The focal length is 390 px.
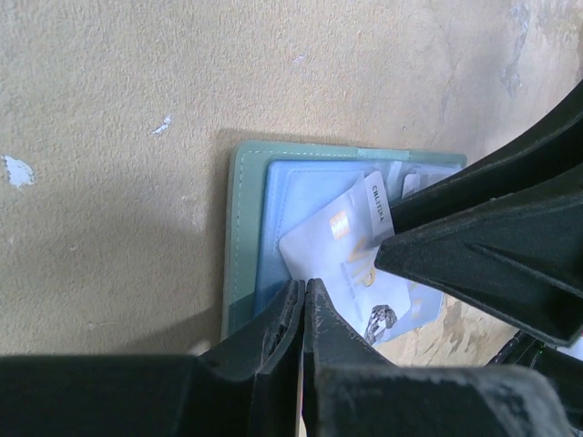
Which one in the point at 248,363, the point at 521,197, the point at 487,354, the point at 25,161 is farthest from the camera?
the point at 487,354

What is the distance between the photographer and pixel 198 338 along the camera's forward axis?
0.459 feet

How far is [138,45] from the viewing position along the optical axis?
10.8cm

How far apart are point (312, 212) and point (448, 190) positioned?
0.199ft

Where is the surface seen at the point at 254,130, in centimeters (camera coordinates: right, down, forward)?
(-1.2, -3.0, 13.5)

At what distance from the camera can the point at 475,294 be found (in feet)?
0.488

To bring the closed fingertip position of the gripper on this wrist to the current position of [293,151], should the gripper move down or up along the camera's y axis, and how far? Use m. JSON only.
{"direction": "up", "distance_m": 0.051}

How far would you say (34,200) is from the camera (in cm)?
10.1

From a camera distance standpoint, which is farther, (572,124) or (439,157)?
(439,157)

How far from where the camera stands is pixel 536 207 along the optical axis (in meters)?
0.123

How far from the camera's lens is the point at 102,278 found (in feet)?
0.378

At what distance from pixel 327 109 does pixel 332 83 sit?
10 mm

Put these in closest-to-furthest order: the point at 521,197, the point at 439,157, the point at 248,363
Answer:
the point at 248,363 < the point at 521,197 < the point at 439,157

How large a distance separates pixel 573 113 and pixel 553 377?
0.316 meters

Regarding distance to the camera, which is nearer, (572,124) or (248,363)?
(248,363)

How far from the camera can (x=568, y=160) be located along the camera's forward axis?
0.146 metres

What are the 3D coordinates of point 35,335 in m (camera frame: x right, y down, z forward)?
(-0.067, 0.031, 0.108)

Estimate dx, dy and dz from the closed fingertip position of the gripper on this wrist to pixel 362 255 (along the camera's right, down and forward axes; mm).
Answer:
(25, -10, 20)

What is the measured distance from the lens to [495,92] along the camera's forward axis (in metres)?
0.237

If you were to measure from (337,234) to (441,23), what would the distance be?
120mm

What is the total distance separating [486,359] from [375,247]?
245mm

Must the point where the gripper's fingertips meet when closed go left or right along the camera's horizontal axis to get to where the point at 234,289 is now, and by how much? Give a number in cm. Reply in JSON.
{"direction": "left", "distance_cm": 2.5}

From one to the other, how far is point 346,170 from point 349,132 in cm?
1.9

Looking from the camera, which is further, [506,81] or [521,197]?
[506,81]

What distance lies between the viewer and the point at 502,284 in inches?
5.74

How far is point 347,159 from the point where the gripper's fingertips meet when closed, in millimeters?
55

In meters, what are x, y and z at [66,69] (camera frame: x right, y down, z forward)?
(-0.054, -0.036, 0.099)
